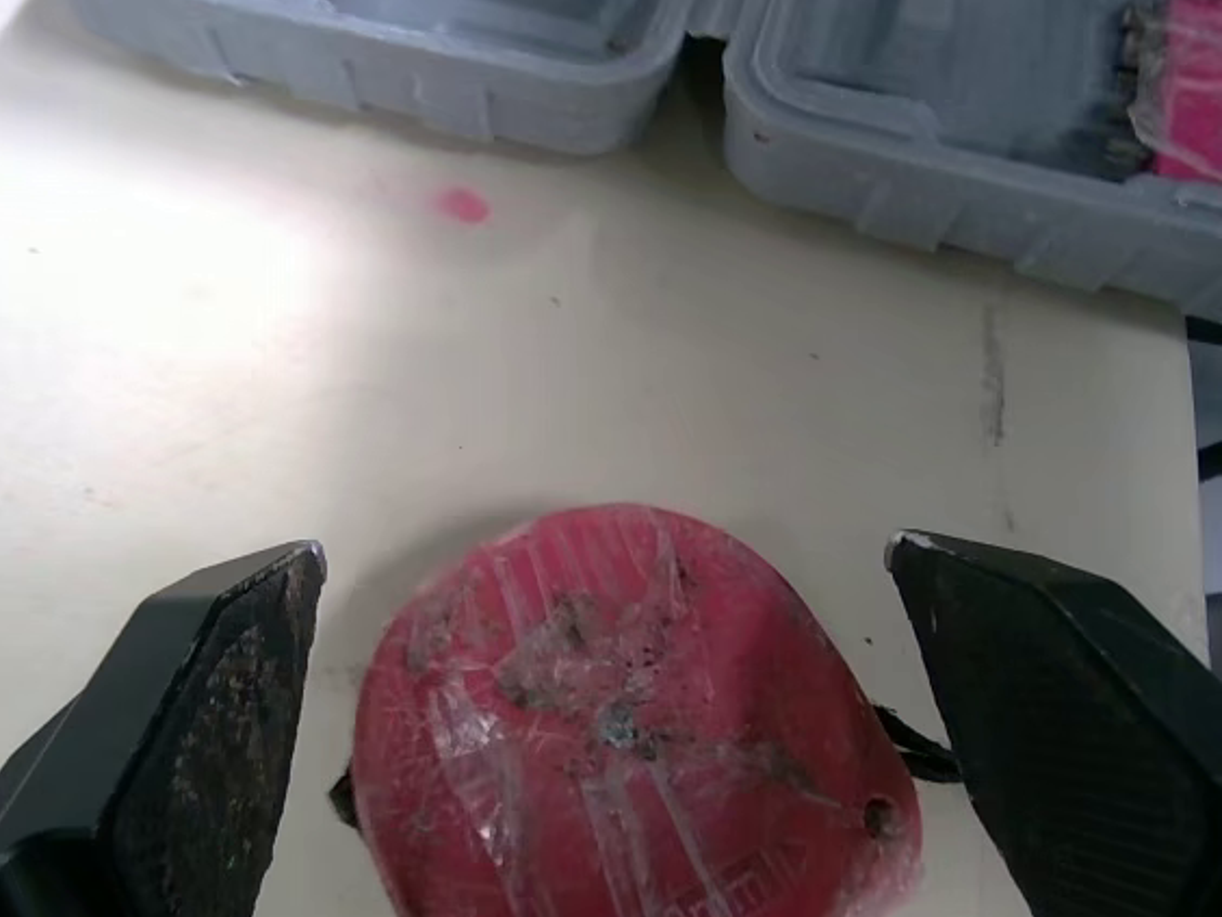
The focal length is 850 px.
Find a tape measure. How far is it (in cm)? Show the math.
Location: (627, 753)
Edge pixels: (380, 872), (849, 674)
Size in the image = sqrt((849 - 380)^2 + (872 - 674)^2) = 509 px
Physical size: about 5.3 cm
Depth = focal length * physical size / size in the image = 850 * 5.3 / 509 = 8.9 cm
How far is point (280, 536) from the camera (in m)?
0.112
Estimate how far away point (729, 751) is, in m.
0.087
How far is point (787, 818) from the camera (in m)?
0.084
